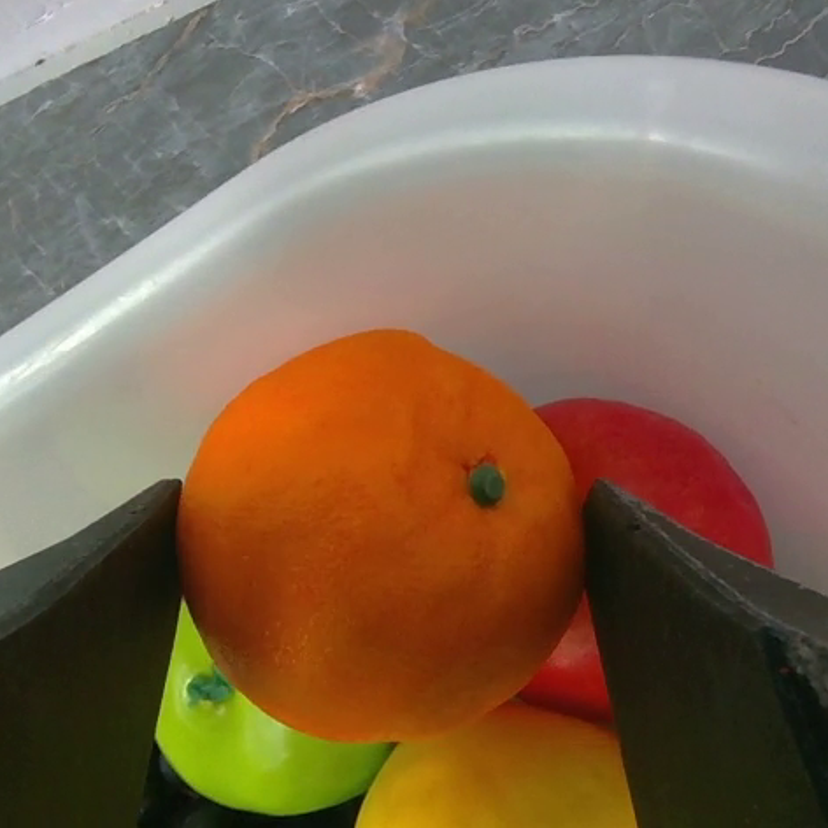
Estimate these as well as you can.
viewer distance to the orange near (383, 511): 112 millimeters.
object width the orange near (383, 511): 68 millimeters.
